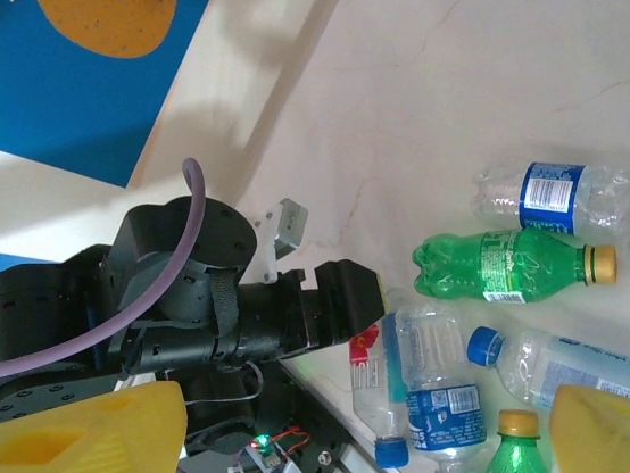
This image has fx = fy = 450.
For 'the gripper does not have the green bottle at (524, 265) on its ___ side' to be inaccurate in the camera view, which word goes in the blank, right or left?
Right.

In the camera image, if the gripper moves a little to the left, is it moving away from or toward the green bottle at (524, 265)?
Away from.

